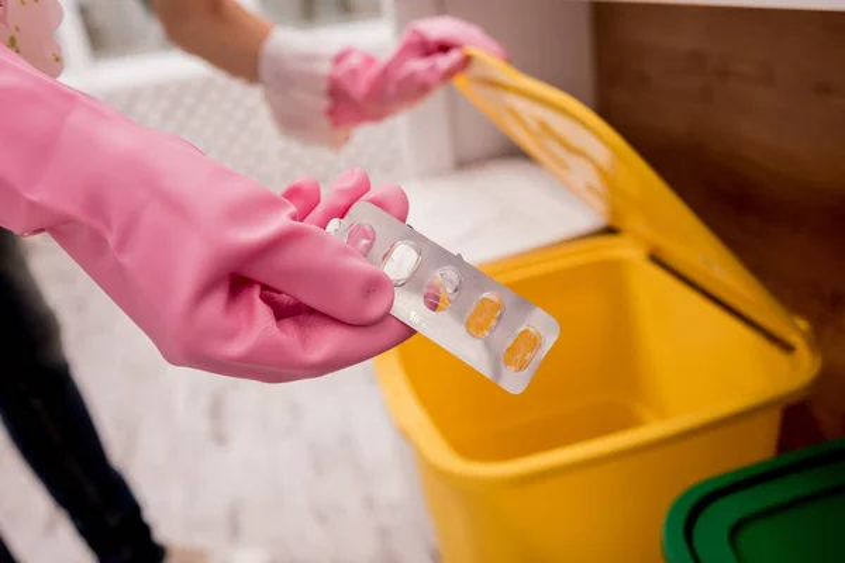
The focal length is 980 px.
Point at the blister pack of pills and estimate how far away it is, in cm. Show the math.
Position in the image: (451, 300)
Endpoints: (347, 216), (538, 365)
Apparent size = sqrt((538 - 347)^2 + (365 - 216)^2) = 242 px
Physical size: about 8.5 cm
Depth = focal length * physical size / apparent size = 980 * 8.5 / 242 = 34.4 cm
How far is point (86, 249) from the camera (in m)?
0.340
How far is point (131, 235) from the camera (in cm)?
32.9
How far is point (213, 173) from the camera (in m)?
0.326
